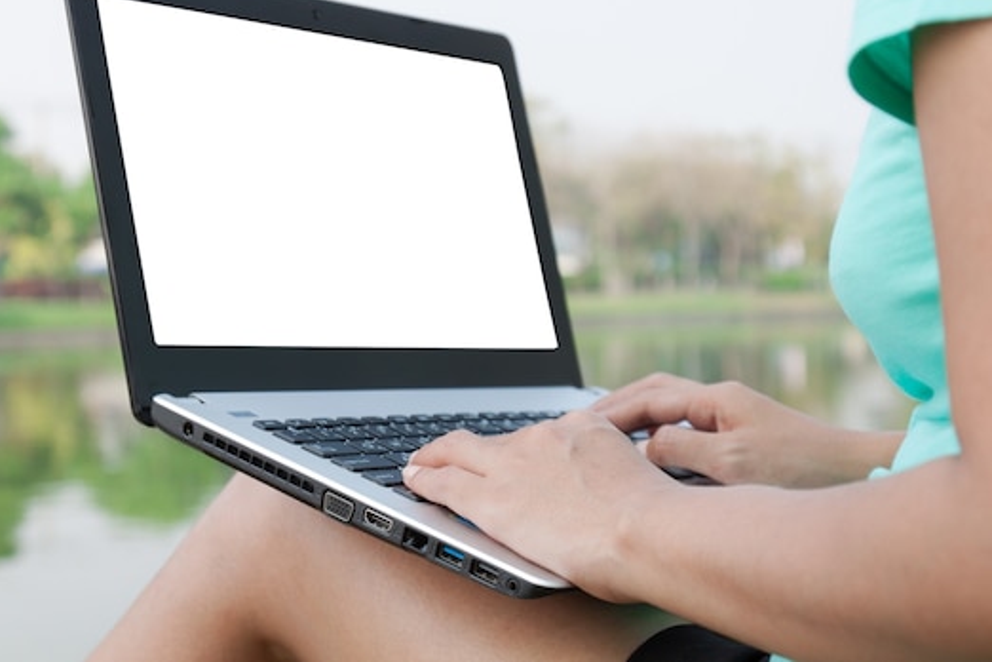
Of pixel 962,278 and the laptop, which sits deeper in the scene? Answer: The laptop
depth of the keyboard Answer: 1.08 m
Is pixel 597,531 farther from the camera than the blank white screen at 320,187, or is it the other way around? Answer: The blank white screen at 320,187
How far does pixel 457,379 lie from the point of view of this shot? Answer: 1.27 m
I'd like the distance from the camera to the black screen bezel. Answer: 1.19 m
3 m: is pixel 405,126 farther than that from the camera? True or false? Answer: False
